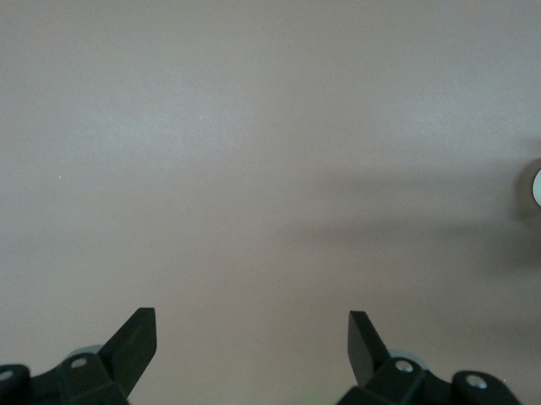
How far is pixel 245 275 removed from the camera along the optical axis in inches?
24.68

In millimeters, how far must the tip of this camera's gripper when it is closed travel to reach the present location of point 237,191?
450

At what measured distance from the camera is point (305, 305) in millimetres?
635

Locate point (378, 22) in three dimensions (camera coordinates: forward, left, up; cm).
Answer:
(55.5, -18.0, 31.5)

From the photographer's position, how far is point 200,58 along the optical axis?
1.858 feet

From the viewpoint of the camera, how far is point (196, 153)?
23.29 inches

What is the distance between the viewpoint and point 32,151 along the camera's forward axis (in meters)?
0.592

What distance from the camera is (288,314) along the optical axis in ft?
2.095

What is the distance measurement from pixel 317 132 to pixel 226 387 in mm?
538

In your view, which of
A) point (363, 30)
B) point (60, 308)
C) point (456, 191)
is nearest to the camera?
point (363, 30)

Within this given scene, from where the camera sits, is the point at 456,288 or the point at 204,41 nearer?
the point at 204,41

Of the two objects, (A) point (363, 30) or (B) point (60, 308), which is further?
(B) point (60, 308)

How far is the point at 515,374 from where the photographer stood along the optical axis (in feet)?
2.124

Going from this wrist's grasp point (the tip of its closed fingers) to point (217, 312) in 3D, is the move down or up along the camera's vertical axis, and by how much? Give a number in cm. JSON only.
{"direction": "down", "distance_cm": 14.6}

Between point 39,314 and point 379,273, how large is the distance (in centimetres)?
67.1

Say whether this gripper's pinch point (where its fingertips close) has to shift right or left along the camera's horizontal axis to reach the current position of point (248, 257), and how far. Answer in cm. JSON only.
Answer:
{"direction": "left", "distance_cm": 3.5}

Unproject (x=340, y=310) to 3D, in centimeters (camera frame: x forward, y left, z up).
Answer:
(63.6, -13.1, -20.4)

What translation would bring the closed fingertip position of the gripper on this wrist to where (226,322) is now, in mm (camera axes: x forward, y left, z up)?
(478, 80, -167)

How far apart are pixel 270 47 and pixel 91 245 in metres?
0.492

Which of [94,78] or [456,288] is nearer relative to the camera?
[94,78]

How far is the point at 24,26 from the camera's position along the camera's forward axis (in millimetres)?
559

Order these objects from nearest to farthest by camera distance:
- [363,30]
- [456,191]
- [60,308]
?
[363,30], [456,191], [60,308]

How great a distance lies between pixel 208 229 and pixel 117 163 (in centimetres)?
20.6

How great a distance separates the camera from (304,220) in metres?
0.610

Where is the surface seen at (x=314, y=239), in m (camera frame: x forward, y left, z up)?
(0.615, -0.077, -0.062)

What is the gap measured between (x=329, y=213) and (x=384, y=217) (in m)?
0.103

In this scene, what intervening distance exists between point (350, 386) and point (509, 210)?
18.14 inches
